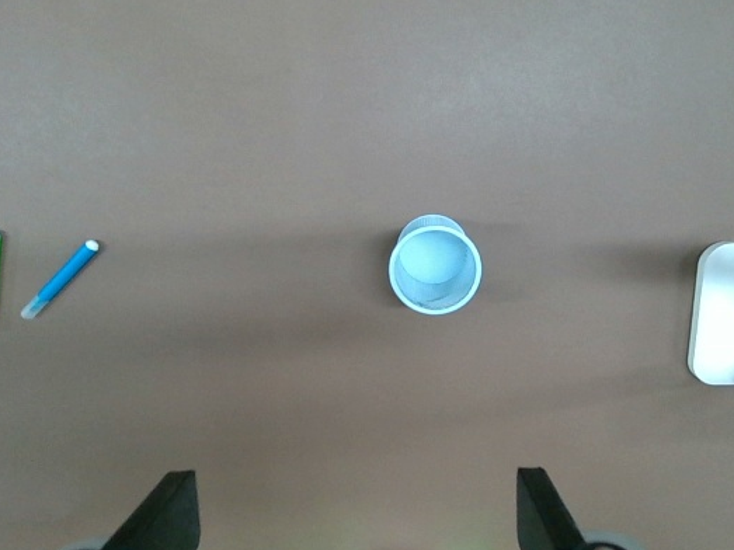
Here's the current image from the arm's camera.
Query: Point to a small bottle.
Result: I can't tell, because I don't see any small bottle.
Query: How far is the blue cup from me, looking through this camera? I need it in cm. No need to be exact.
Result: 62cm
